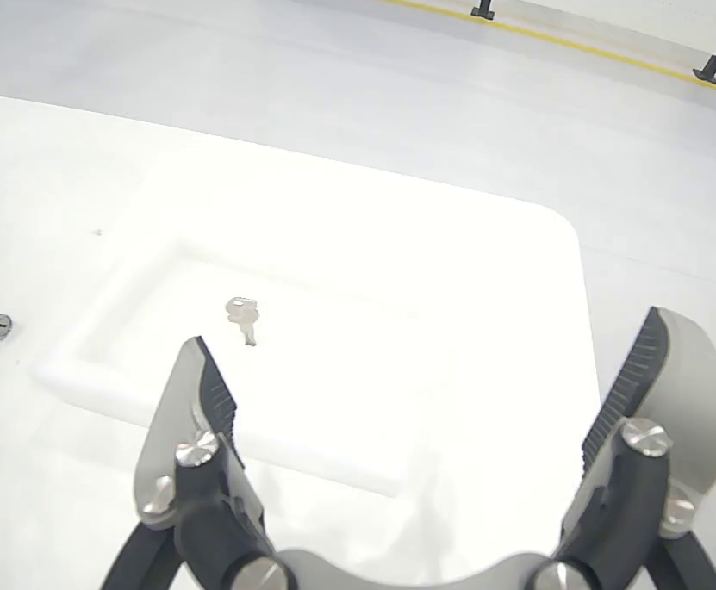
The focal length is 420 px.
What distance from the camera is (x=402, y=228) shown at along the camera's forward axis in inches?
17.54

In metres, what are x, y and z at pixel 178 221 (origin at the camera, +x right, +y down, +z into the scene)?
(-0.176, -0.073, 0.435)

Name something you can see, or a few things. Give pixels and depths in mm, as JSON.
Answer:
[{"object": "key", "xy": [244, 317], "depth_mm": 330}]

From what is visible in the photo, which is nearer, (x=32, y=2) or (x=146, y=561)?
(x=146, y=561)

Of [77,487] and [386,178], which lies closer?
[77,487]

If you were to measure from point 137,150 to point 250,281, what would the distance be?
250mm

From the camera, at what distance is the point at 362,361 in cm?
33.4

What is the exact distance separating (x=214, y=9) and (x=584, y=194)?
223.7cm

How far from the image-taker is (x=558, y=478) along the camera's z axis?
0.918 ft

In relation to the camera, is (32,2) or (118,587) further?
(32,2)

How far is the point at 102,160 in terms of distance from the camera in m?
0.488

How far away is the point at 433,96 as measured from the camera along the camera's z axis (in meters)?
1.991

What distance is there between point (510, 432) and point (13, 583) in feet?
1.103

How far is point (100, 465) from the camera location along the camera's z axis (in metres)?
0.282

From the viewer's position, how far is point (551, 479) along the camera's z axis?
0.280 m

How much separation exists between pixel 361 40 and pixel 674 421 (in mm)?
2651

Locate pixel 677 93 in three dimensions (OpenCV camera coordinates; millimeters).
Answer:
(1898, -1206, 2251)

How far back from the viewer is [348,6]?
101.81 inches
